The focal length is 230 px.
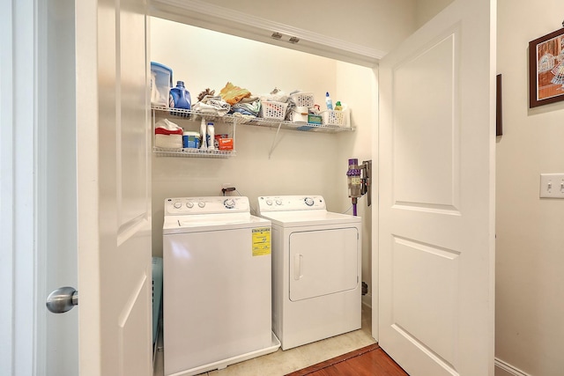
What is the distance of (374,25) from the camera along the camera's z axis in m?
1.72

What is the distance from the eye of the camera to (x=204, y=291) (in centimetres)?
145

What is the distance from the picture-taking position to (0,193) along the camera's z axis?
0.57 m

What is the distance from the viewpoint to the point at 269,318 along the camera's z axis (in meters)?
1.63

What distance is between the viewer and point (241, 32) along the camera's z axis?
1449mm

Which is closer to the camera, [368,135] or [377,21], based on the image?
[377,21]

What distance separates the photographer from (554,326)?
115 cm

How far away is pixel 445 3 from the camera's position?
5.48 ft

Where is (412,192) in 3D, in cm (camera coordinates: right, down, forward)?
(80, 3, 141)

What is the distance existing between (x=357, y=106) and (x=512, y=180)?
1.43 m

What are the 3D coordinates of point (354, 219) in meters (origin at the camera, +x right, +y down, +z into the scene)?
(0.59, 0.26, 1.87)

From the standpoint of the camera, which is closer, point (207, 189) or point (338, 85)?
point (207, 189)

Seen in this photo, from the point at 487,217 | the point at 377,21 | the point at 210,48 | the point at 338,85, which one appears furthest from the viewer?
the point at 338,85

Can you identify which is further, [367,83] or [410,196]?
[367,83]

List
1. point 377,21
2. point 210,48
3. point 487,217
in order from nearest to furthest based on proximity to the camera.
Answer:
point 487,217
point 377,21
point 210,48

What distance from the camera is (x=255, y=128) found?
228 centimetres

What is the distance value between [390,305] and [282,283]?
766 millimetres

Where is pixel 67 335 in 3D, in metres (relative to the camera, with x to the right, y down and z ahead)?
(-0.64, 0.44, 0.68)

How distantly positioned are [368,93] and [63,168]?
91.6 inches

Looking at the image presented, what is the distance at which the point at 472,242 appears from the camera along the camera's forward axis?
108 cm

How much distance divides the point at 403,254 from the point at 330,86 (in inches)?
80.4

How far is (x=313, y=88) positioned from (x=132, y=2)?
85.7 inches

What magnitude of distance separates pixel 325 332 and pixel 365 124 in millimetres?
1886
